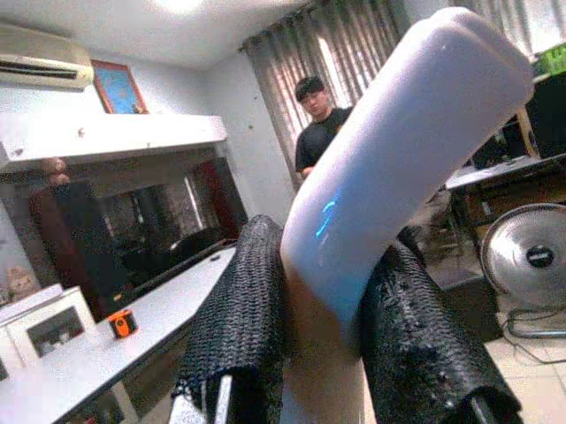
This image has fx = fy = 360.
> Compute the depth of the spot at column 419, row 177 in camera coordinates. [centimetres] Roughly is fine. Just the number.
7
> Compute the depth of the spot at column 369, row 185 in camera coordinates. [centimetres] Roughly is fine. Just the number.
7
> Along the viewing direction, how far away is the spot at column 299, row 337 in centimetres? Roughly is fine. Just the number.
8
